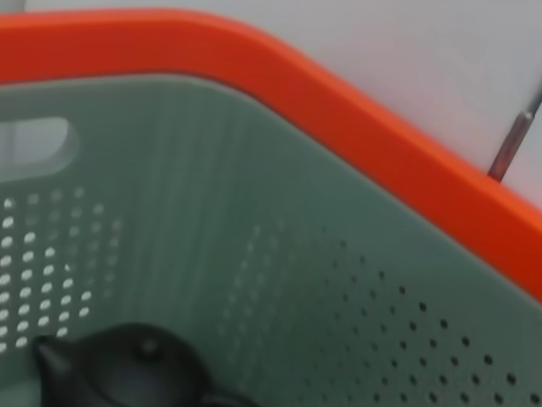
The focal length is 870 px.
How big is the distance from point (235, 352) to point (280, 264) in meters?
0.06

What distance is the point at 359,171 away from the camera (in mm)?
330

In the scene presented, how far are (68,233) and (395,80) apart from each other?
0.15 metres

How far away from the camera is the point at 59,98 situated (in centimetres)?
32.9

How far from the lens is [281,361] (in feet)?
1.27

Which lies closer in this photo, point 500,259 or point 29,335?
point 500,259

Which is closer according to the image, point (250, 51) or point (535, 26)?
point (535, 26)

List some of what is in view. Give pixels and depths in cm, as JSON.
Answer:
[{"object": "black teapot", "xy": [131, 406], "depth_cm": 36.3}]

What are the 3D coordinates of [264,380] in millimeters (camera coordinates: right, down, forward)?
(-3, 81, 399)

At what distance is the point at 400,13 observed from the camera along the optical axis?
0.34 metres

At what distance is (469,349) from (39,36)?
18.9cm

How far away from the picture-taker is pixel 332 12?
37.3 centimetres

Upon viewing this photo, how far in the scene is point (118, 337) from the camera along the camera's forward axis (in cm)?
38.6

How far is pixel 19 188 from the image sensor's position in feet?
1.12

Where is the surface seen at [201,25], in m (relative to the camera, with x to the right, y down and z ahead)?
(-0.028, -0.070, 0.347)

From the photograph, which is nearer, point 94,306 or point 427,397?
point 427,397

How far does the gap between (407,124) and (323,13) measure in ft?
0.27

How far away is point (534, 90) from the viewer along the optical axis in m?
0.30
